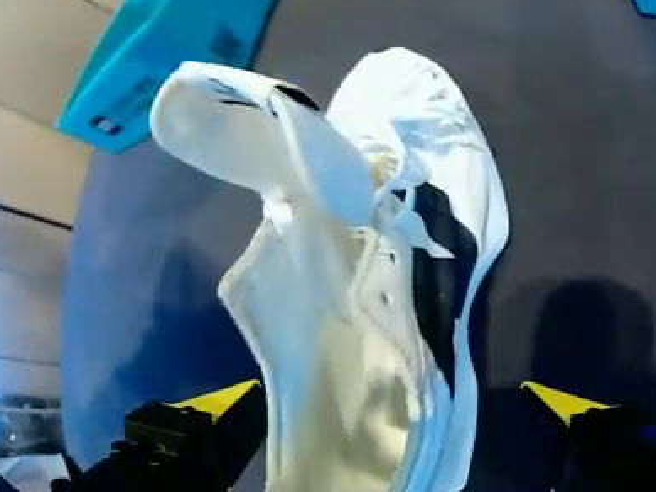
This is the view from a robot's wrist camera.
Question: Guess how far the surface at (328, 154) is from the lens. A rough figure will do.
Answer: I'd say 8 centimetres.

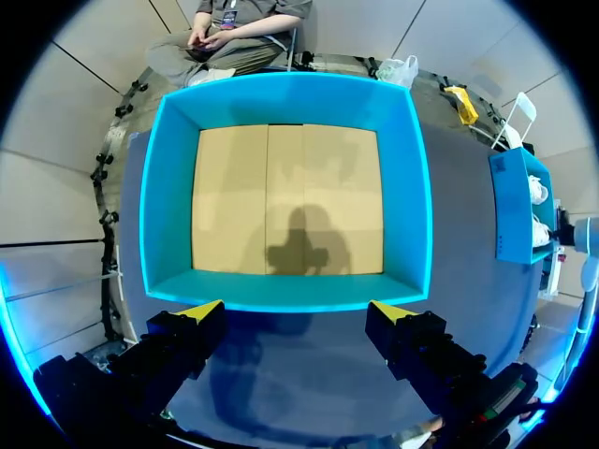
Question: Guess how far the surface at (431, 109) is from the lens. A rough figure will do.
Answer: I'd say 115 centimetres.

